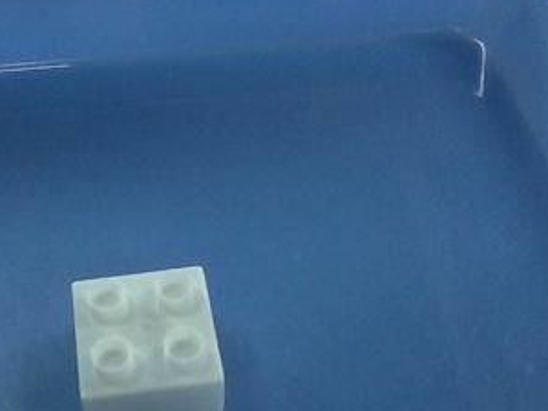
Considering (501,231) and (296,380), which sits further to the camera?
(501,231)

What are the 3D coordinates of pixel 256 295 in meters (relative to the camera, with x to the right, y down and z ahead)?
(-0.005, 0.024, 0.226)

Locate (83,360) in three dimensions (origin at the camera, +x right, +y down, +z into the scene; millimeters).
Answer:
(-43, 35, 187)

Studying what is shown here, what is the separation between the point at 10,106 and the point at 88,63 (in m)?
0.03

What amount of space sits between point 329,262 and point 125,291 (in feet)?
0.20

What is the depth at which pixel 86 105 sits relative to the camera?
26.8cm

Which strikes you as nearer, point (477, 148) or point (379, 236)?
point (379, 236)

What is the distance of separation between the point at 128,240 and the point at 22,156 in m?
0.05

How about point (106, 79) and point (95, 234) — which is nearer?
point (95, 234)

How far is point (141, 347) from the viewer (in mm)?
190

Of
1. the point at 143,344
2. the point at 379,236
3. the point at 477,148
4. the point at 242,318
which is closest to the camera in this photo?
the point at 143,344

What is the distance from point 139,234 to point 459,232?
8.9cm

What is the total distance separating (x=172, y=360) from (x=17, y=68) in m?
0.14

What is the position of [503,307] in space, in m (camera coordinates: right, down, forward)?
(0.059, 0.027, 0.229)

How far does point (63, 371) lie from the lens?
0.21 meters

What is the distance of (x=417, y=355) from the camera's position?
21.7 cm

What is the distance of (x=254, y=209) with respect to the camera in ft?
0.80

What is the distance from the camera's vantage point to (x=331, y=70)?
0.29 meters

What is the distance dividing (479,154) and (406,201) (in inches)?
1.22

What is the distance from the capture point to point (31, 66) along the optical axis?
10.93 inches

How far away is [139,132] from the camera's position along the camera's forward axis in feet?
0.86

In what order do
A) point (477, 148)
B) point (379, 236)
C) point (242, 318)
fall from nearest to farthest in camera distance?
point (242, 318) → point (379, 236) → point (477, 148)

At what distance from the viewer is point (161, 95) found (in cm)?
27.3
